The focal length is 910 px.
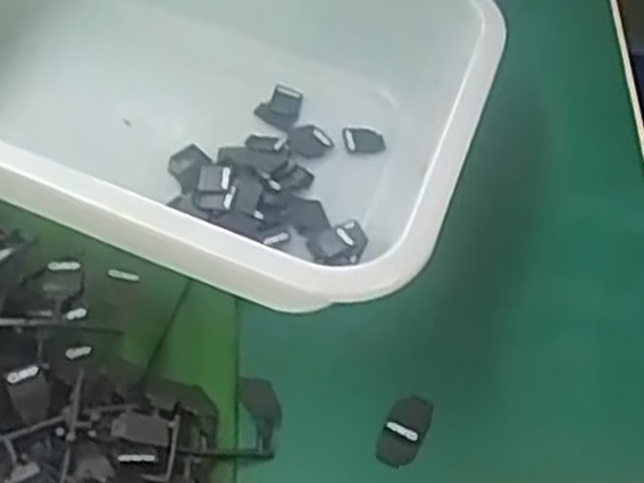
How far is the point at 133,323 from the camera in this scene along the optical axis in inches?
13.43

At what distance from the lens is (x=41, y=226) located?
367 millimetres

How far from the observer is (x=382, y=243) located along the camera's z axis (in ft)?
1.28

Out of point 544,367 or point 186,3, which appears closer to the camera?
point 544,367

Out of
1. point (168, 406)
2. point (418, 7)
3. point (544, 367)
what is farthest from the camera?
point (418, 7)

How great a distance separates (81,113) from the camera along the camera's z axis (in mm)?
413

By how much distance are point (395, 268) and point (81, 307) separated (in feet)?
0.37

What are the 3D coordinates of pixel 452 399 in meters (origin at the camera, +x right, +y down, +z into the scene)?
(0.049, 0.059, 0.352)

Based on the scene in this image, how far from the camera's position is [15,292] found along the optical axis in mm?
318

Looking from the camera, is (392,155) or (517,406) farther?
(392,155)

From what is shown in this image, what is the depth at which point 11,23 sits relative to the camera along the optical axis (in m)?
0.42

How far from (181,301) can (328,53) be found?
153mm

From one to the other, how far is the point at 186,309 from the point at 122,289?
0.089 feet

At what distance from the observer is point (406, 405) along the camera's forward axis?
1.131 feet

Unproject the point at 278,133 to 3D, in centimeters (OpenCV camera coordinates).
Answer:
(-2.0, -4.9, 41.4)

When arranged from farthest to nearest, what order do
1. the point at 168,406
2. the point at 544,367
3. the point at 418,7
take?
the point at 418,7, the point at 544,367, the point at 168,406

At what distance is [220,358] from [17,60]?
18.5 centimetres

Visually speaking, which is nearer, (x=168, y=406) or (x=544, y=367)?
(x=168, y=406)

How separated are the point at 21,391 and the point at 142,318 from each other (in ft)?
0.18

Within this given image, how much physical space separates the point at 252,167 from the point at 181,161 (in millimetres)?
32

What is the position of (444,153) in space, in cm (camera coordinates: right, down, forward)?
(4.6, -3.3, 34.2)

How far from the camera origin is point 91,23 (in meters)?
0.43

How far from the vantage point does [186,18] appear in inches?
17.10
